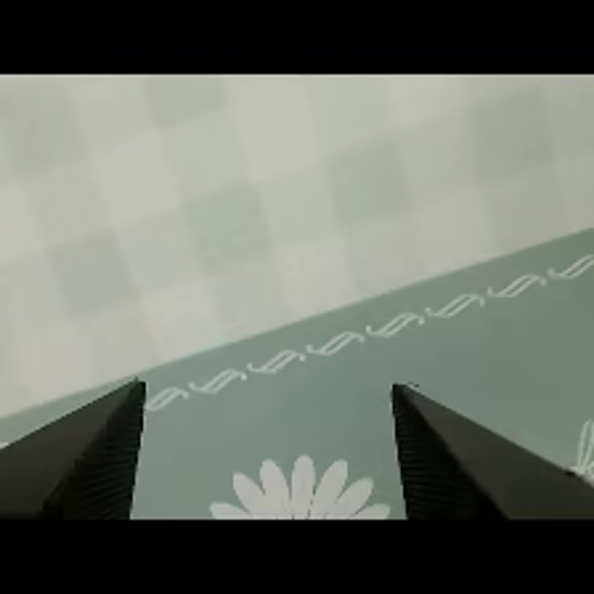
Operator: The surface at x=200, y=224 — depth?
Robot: 34.9 cm
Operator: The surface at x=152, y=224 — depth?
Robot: 34.8 cm
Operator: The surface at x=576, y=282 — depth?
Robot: 36.1 cm
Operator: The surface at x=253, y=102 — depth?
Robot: 33.3 cm
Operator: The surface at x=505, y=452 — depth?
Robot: 9.0 cm
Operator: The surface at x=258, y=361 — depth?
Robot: 36.7 cm
